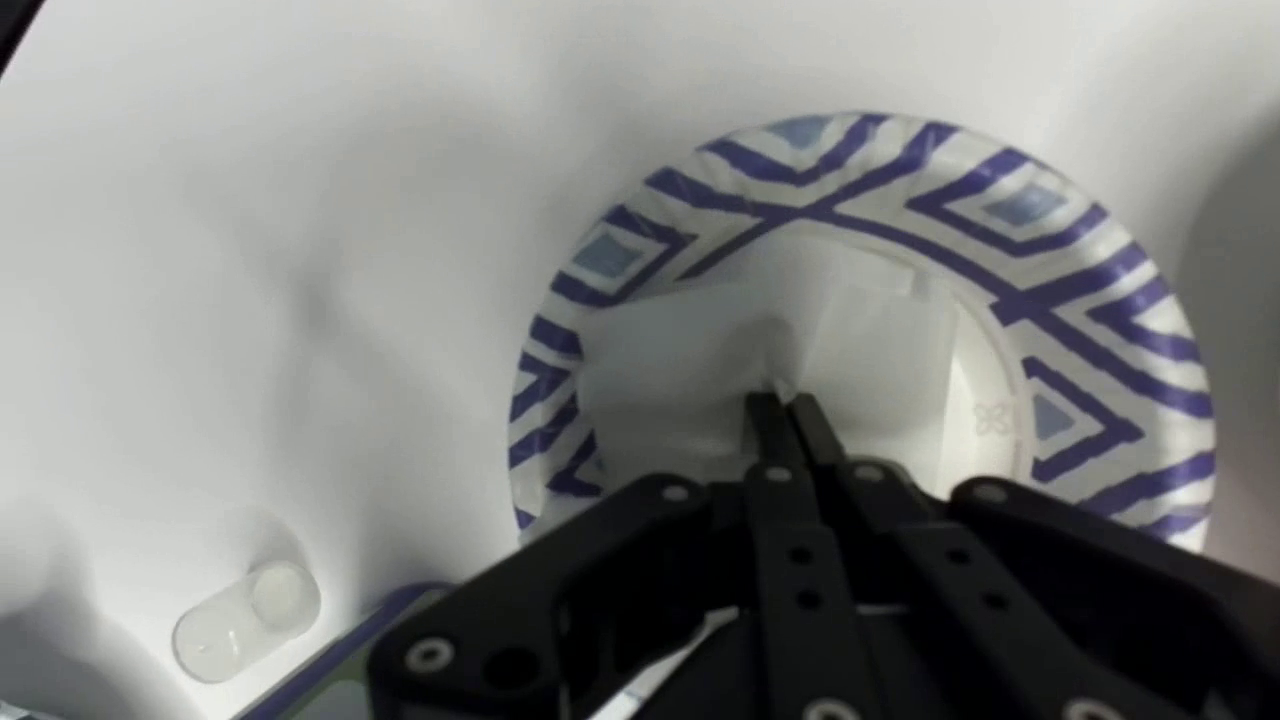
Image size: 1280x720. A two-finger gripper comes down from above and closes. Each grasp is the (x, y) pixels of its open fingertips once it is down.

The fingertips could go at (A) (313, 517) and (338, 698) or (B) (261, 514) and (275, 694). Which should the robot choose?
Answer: B

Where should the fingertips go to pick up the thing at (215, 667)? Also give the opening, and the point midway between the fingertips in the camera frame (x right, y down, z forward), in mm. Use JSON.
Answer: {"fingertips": [[225, 546], [309, 670]], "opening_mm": 45, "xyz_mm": [-115, 75, 224]}

